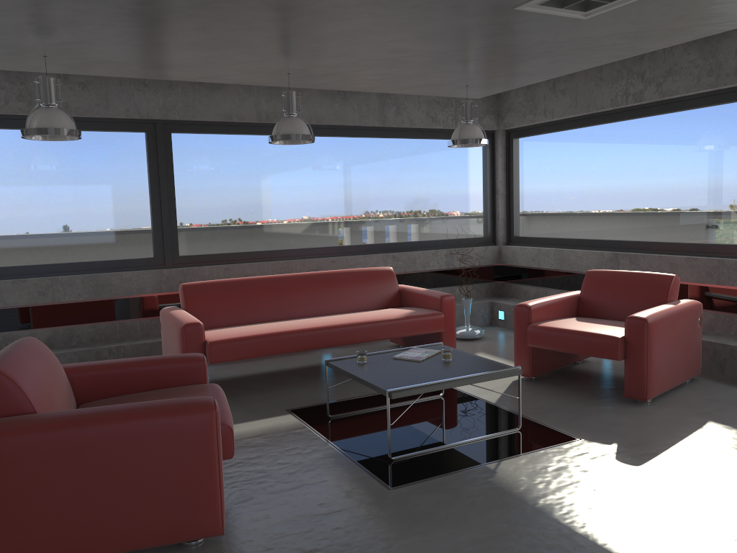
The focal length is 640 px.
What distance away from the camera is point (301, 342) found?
5.37 metres

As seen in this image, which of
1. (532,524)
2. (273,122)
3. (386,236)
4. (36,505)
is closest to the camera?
(36,505)

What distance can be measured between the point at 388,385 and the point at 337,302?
8.26 feet

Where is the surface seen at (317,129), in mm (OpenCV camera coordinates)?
(-572, -1658, 7191)

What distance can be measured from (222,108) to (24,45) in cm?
256

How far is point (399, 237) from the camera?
25.8ft

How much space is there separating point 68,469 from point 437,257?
5.76m

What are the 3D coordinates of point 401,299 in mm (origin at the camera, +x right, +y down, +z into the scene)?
(346, 247, 6741)

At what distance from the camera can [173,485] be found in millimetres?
2832

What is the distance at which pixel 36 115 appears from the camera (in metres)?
4.38

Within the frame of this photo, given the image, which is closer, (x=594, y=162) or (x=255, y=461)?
(x=255, y=461)

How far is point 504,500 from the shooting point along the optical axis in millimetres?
3287

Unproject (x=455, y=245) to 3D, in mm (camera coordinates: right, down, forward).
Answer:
(1112, -401, 8181)

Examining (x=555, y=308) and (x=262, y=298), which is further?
(x=262, y=298)

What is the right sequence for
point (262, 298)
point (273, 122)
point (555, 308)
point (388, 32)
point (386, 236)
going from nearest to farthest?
point (388, 32), point (555, 308), point (262, 298), point (273, 122), point (386, 236)

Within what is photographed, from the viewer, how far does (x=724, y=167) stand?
578 cm

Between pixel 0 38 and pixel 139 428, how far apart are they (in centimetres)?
279

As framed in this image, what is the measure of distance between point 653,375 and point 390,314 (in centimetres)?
230

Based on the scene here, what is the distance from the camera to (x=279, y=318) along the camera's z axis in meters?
6.10

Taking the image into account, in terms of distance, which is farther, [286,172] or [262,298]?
[286,172]

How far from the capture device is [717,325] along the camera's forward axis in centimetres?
575

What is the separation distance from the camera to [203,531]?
2.90 m

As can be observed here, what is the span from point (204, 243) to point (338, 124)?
2.01m
